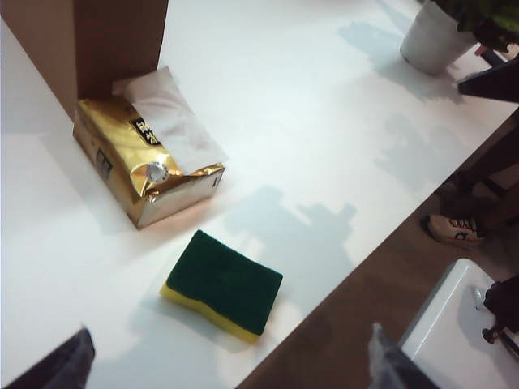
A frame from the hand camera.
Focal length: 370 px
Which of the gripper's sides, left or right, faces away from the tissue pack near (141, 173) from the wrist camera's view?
right
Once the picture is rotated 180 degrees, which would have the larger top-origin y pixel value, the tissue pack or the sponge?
the tissue pack
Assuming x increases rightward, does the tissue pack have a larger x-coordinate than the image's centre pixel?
no
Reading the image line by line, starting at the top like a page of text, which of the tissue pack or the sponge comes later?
the sponge
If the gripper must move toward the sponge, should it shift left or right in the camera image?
left
